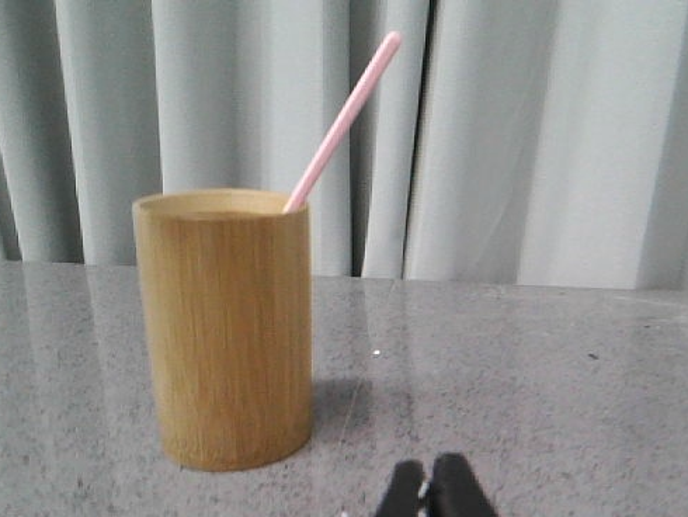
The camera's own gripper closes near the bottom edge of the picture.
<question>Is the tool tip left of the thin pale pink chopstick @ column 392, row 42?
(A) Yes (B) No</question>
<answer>(B) No</answer>
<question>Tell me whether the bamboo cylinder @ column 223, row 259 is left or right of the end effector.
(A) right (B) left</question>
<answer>(B) left</answer>
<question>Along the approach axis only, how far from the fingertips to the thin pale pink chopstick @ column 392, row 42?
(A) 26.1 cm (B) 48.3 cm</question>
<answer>(A) 26.1 cm</answer>
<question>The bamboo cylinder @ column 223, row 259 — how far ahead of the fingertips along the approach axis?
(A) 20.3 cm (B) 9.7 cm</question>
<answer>(A) 20.3 cm</answer>
